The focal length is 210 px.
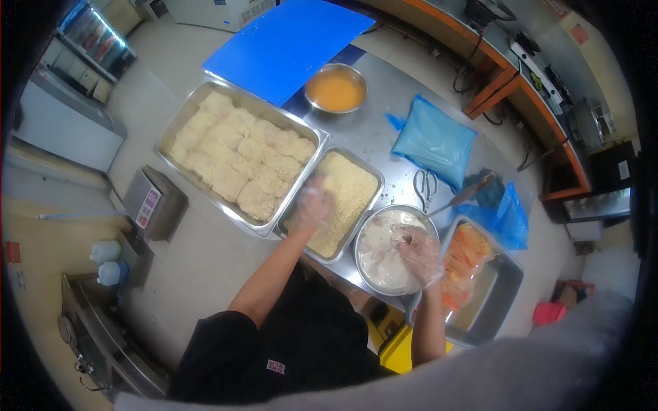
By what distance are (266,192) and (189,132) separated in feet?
1.223

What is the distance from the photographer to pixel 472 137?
0.622m

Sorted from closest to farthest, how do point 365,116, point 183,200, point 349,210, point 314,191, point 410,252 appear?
point 410,252, point 314,191, point 349,210, point 365,116, point 183,200

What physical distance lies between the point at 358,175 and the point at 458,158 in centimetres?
35.9

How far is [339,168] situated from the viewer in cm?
61.0

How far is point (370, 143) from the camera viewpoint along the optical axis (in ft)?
2.174

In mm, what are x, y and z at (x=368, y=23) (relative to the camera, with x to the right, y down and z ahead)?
(172, -711, 591)

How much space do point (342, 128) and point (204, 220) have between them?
1.220m

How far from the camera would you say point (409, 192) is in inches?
25.45

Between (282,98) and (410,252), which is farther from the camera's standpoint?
(282,98)

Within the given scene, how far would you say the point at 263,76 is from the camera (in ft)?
1.878

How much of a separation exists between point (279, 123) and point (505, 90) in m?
2.064

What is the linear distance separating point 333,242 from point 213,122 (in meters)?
0.560

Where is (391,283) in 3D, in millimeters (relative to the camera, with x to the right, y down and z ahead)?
(177, 211, 513)

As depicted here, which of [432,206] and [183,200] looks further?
[183,200]

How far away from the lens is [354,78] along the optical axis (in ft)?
1.915

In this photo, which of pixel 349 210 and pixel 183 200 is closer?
pixel 349 210

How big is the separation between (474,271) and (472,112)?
1651 mm

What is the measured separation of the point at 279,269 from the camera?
416 mm

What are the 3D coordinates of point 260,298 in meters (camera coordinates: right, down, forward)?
(-0.125, 0.183, 0.369)

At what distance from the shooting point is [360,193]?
60.1 centimetres

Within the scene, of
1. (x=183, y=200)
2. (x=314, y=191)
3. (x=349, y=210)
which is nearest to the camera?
(x=314, y=191)

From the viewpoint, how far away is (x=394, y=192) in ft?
2.128
